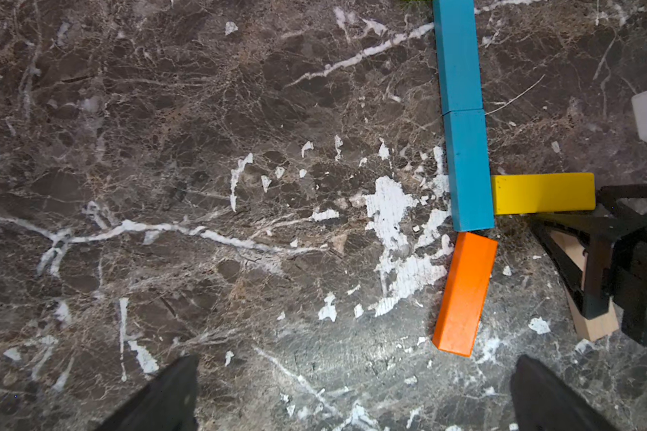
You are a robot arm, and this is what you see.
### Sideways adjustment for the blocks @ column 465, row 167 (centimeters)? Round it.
9 cm to the right, more or less.

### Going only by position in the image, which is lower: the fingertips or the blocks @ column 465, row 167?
In the image, the fingertips appear lower than the blocks @ column 465, row 167.

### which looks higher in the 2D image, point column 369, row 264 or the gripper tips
Point column 369, row 264 is higher in the 2D image.

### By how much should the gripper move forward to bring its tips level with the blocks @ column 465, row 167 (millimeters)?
179 mm in the pointing direction.

